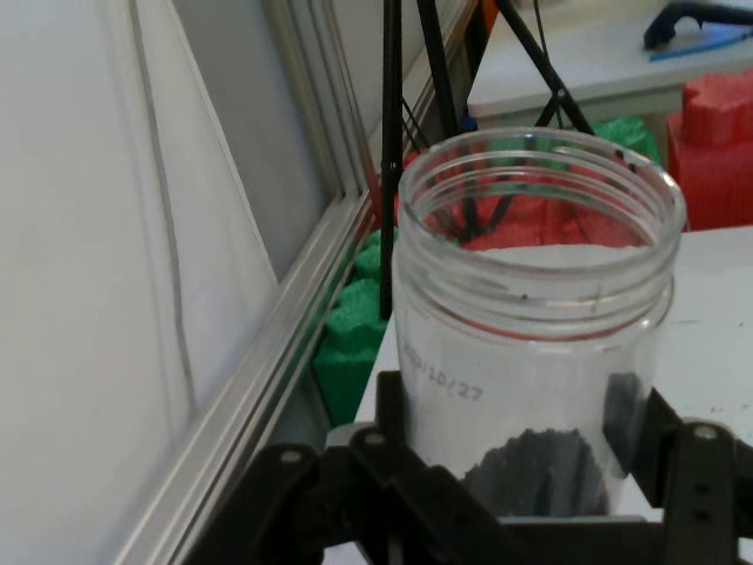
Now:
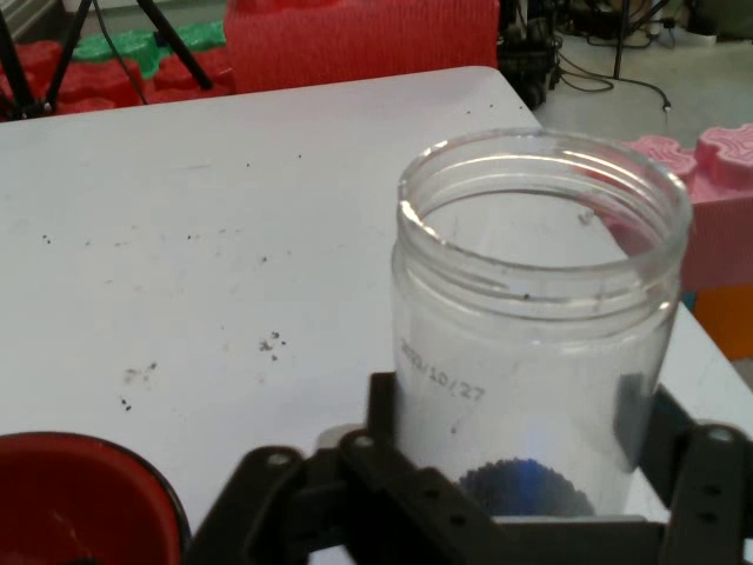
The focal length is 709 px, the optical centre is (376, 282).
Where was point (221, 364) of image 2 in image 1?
out of view
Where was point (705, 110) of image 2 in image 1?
out of view
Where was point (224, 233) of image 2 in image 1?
[750, 409]
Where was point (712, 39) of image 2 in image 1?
out of view
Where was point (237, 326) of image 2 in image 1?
out of view
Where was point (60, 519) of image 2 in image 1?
out of view
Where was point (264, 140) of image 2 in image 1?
[746, 293]
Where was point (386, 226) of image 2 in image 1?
out of view
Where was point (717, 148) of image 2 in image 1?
out of view
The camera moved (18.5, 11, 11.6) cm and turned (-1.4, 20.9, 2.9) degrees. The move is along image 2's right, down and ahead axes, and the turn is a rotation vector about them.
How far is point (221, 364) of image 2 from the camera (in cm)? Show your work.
In image 1: out of view, so can't triangulate
Depth ~ 39.5 cm
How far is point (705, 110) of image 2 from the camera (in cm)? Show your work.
In image 1: out of view, so can't triangulate
Depth ~ 191.8 cm
